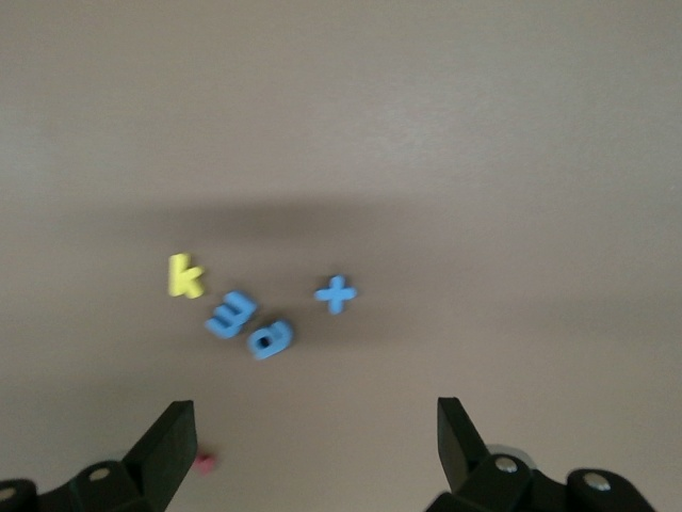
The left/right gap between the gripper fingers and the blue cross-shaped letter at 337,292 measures 0.8 cm to the right.
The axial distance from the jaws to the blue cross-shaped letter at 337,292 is 15.7 cm.
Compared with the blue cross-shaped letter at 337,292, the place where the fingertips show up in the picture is lower.
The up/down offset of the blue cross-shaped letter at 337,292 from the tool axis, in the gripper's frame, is 1.5 cm up.
